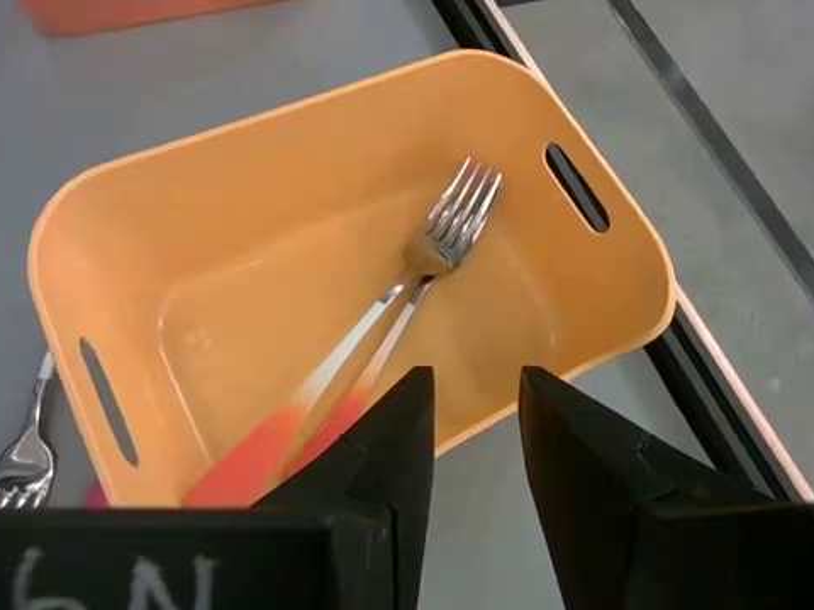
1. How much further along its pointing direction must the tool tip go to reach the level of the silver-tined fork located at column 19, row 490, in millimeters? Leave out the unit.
77
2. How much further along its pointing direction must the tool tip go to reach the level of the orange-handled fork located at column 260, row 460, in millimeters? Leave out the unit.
73
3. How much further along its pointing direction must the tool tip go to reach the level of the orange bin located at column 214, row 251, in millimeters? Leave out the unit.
146
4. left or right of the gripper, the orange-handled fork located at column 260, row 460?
left
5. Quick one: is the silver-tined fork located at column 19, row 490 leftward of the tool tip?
Yes.
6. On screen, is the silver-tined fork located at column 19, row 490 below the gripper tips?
Yes.
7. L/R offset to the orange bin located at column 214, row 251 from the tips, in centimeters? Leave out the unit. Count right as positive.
-11.2
